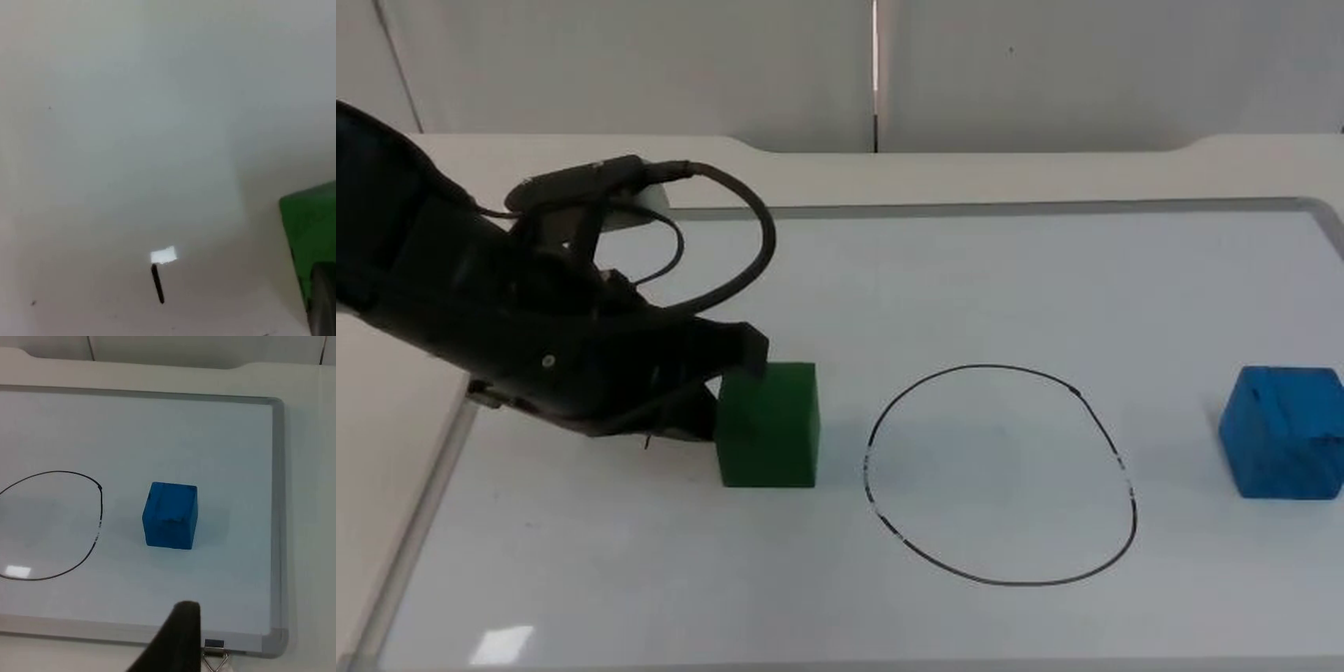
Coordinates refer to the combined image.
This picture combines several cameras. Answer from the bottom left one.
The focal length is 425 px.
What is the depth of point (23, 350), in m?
0.765
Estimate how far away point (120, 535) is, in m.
0.472
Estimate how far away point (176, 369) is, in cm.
70.5
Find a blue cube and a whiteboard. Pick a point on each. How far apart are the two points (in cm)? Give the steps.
Blue cube: pixel (171, 515), depth ≈ 42.5 cm
Whiteboard: pixel (206, 427), depth ≈ 59.5 cm
Offset across the image ≈ 12.7 cm
Depth offset = 59.5 − 42.5 = 17.0 cm
Distance = √(offset across the image² + depth offset²) = √(12.7² + 17.0²) = 21.2 cm
